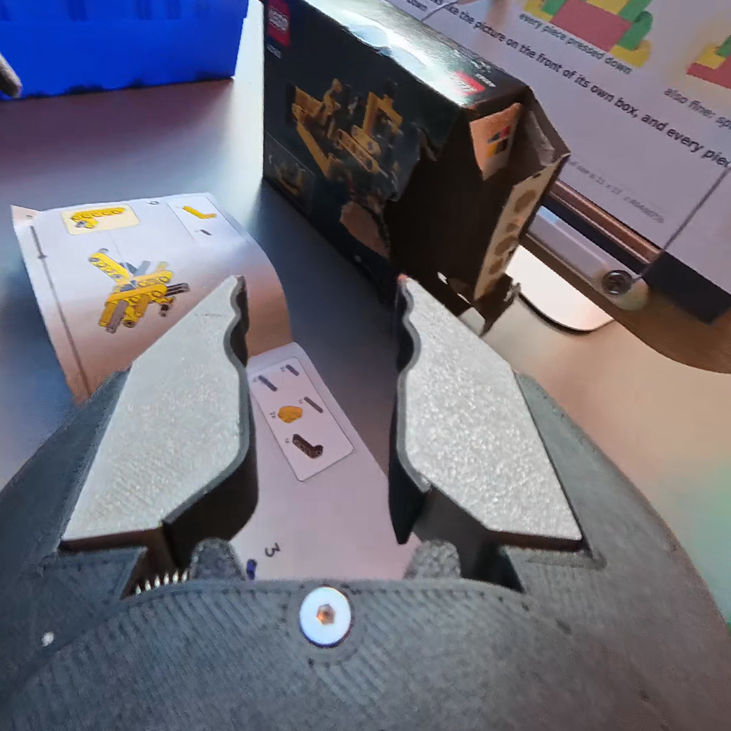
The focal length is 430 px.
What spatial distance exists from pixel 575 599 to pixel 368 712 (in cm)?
3.1

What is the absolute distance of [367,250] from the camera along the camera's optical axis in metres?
0.25

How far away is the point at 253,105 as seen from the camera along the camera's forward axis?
350 mm

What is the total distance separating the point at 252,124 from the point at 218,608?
37.3 centimetres

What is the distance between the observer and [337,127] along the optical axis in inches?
8.40

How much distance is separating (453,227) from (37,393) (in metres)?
0.20

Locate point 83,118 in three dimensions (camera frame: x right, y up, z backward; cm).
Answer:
(-20.5, 18.1, -27.5)

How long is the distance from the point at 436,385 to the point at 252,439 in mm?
39

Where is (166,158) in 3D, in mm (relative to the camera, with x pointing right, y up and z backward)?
(-141, 149, -278)

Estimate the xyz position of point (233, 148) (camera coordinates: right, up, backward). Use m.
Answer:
(-0.102, 0.169, -0.307)

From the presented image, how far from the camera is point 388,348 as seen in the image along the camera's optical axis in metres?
0.24

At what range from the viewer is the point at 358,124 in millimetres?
203

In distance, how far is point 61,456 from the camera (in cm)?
7.1

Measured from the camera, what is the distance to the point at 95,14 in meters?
0.25

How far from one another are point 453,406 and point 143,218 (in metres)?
0.20

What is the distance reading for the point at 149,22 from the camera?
0.28 m

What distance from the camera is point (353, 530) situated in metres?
0.18

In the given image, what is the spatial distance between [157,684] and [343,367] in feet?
0.59
